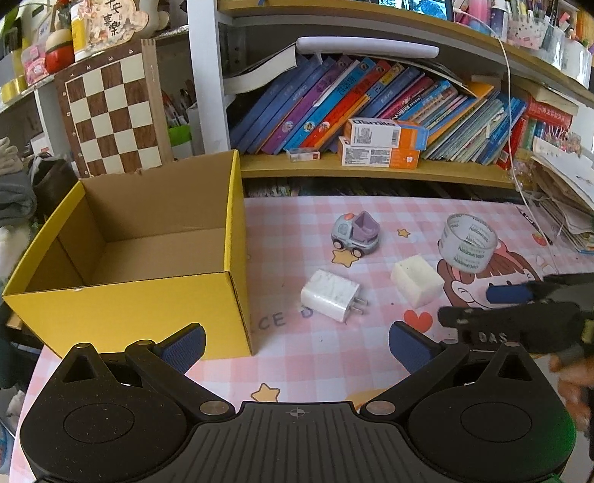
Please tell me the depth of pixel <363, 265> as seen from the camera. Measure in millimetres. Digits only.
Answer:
353
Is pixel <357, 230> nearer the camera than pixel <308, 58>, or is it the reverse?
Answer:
pixel <357, 230>
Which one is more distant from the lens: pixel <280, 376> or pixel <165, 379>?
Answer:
pixel <280, 376>
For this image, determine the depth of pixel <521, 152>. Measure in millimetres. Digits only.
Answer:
509
